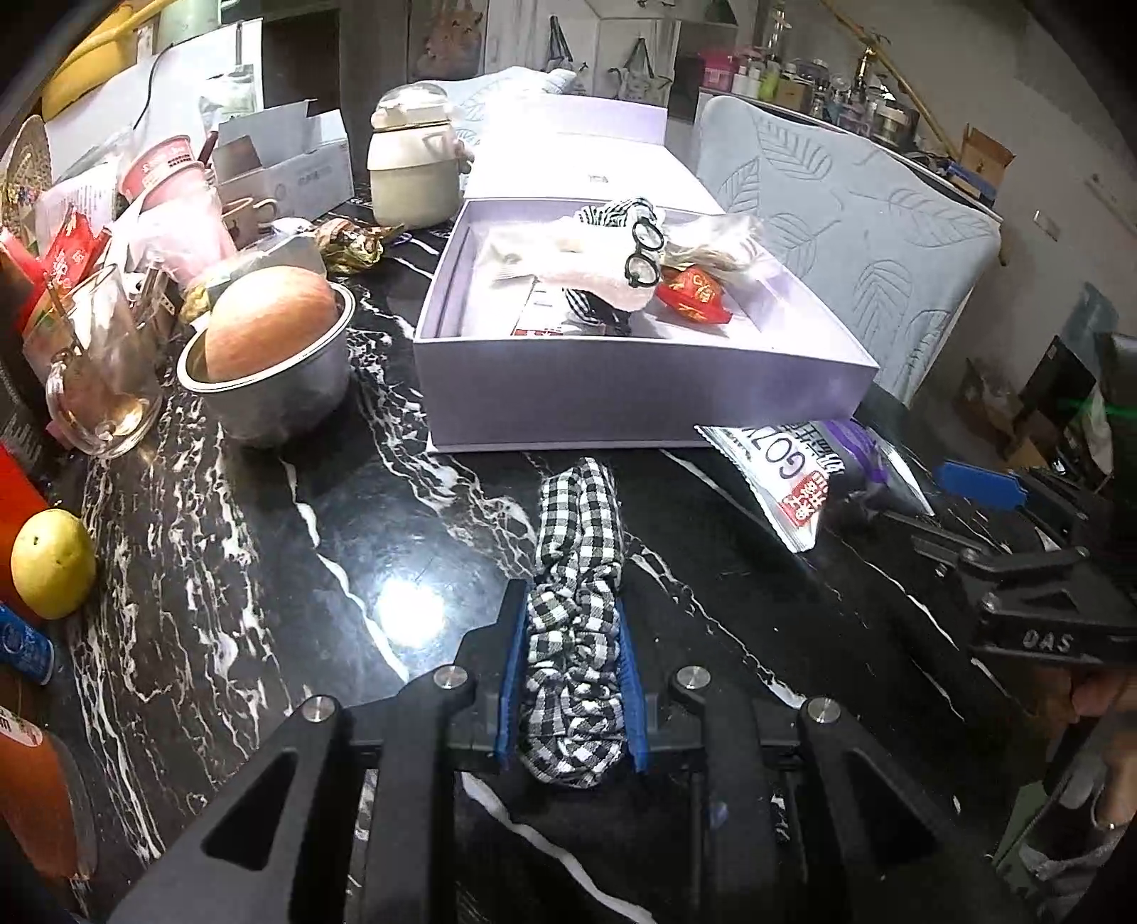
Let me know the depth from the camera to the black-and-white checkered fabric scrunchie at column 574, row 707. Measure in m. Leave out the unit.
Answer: 0.092
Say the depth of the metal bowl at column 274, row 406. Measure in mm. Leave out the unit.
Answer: 159
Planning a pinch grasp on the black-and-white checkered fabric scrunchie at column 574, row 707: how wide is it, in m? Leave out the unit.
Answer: 0.022
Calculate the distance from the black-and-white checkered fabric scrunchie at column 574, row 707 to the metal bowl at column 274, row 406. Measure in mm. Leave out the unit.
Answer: 169
